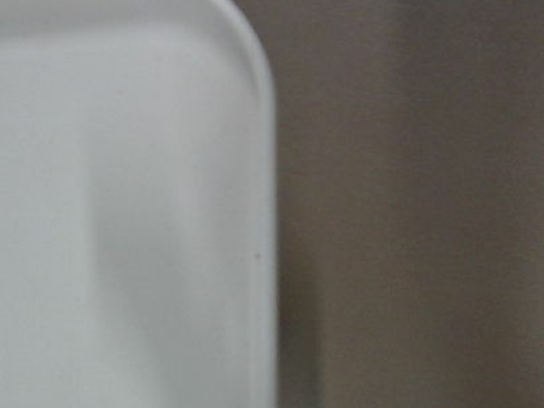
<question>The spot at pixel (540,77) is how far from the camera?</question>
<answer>Looks like 10.0 in.</answer>
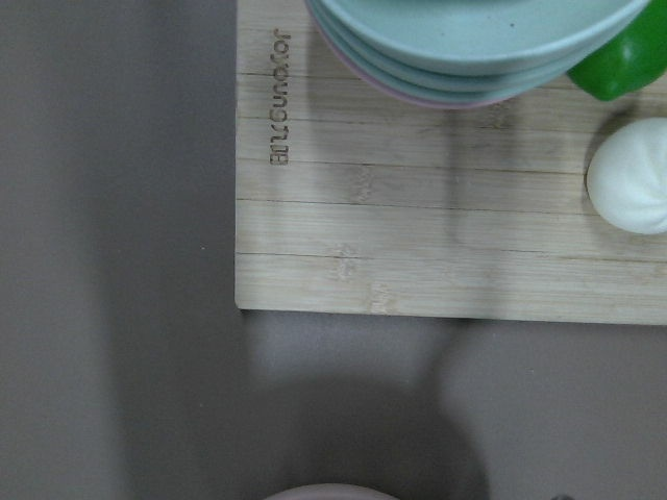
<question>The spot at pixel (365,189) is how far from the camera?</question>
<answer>Looks like 10.6 in.</answer>
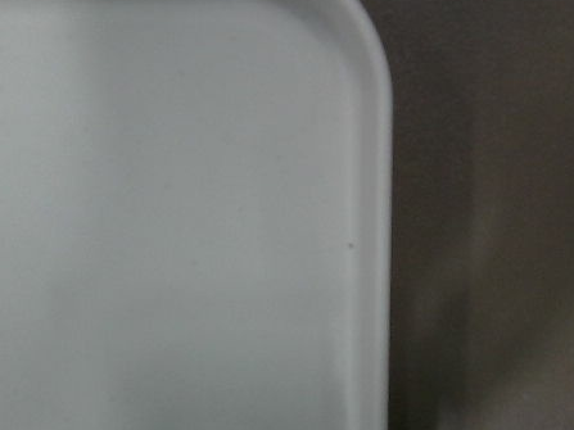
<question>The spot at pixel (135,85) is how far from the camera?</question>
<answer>Looks like 5.1 in.</answer>
